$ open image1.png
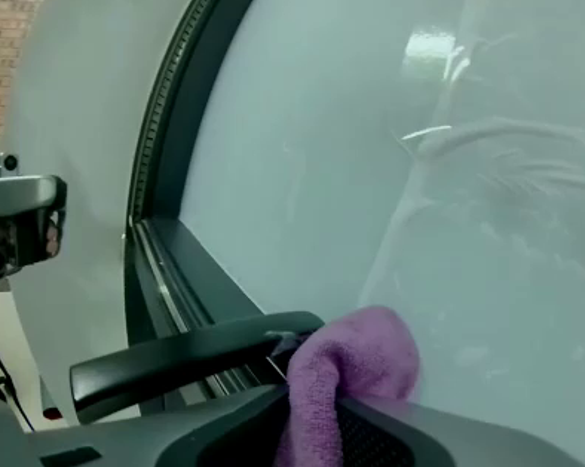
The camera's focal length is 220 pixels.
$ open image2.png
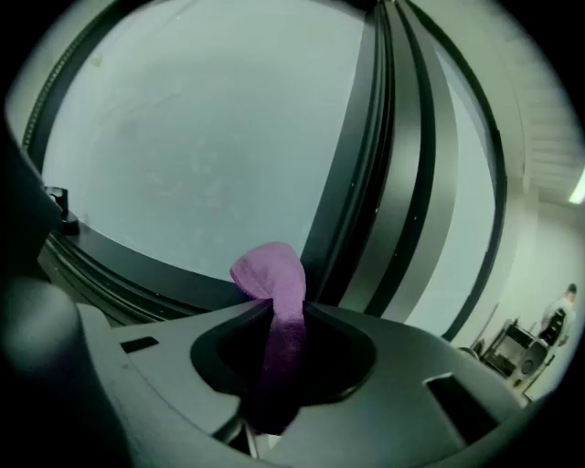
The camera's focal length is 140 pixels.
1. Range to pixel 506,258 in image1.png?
about 86 millimeters
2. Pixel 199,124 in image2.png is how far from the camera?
about 114 millimeters
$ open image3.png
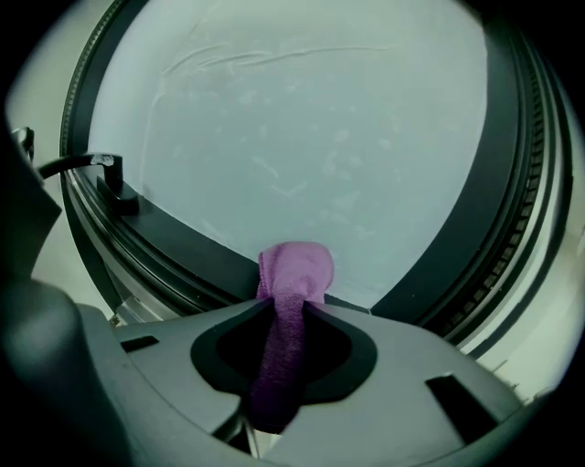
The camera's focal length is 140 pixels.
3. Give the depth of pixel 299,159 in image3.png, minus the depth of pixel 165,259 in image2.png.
-23 millimeters
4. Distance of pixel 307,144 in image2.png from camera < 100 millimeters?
no
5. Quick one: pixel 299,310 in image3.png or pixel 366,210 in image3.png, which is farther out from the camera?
pixel 366,210 in image3.png
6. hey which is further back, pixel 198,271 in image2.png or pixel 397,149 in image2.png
pixel 198,271 in image2.png
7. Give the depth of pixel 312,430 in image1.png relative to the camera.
about 73 millimeters
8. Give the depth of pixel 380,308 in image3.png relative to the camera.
about 157 millimeters
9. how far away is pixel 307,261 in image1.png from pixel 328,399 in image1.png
about 117 millimeters
